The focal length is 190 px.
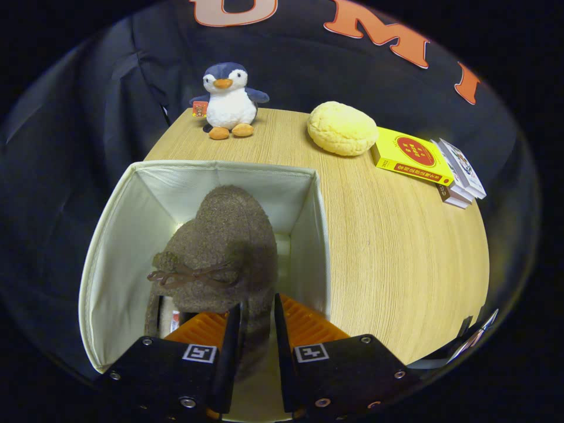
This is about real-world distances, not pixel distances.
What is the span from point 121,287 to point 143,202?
0.12m

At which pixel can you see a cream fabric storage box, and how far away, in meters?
(113,258), 0.130 meters

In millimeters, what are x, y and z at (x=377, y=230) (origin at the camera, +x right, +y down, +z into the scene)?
(194, 40, 356)

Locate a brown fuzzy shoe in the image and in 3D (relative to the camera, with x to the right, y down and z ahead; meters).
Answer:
(224,246), at (-0.045, 0.031, 0.143)

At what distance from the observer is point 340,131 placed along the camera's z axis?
0.38m

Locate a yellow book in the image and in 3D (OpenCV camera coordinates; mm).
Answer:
(410, 155), at (373, -182, 439)

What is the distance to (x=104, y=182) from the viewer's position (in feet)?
1.88

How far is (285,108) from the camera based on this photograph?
2.091 ft

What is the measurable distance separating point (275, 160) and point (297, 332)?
1.318ft

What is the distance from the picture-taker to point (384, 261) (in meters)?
0.32

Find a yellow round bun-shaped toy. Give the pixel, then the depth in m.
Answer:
[342, 127], 0.373 m

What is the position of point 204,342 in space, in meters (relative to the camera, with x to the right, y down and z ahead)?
(-0.036, 0.075, 0.068)

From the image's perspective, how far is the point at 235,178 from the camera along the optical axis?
0.18 metres

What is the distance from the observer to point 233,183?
0.19 m

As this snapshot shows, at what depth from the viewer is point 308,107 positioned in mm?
616

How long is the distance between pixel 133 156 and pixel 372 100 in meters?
1.04

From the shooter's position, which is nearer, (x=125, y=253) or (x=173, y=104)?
(x=125, y=253)

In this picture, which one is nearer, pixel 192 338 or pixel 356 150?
pixel 192 338

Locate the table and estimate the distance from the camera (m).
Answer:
(394, 246), 0.341 m

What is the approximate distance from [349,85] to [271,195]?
61.3 centimetres

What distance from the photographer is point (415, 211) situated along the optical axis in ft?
1.31

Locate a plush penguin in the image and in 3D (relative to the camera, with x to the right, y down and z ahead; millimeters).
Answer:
[228, 100], at (-117, -306, 374)

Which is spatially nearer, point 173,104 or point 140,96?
point 140,96
